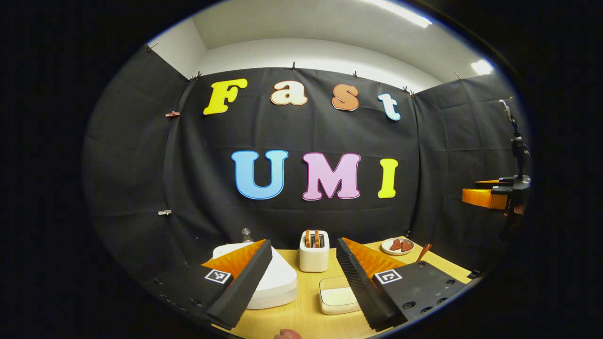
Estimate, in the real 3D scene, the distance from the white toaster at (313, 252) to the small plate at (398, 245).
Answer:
54.6 centimetres
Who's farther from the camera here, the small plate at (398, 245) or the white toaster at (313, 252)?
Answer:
the small plate
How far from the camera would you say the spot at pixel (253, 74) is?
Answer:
83.7 centimetres
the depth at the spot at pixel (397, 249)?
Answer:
61.7 centimetres
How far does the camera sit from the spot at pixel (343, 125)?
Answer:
88.0 centimetres
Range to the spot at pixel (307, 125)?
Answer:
87.1 centimetres
